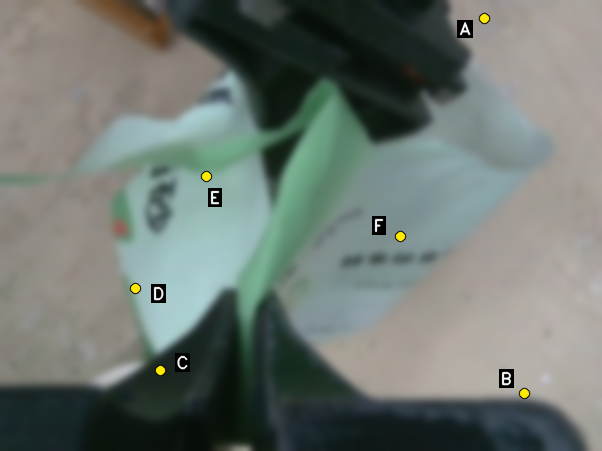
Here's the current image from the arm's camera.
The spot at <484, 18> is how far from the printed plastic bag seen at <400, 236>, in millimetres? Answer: 287 millimeters
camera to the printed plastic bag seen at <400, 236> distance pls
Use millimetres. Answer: 234 millimeters
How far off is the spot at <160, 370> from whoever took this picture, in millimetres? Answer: 86 millimeters
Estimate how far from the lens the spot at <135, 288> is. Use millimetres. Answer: 249 millimeters
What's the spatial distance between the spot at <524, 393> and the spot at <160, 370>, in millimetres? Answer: 391 millimeters
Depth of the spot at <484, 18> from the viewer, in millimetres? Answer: 429 millimeters
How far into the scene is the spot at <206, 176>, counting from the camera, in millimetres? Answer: 227 millimeters
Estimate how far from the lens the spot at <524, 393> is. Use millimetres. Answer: 405 millimeters
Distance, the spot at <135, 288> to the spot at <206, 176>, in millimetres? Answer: 71 millimeters
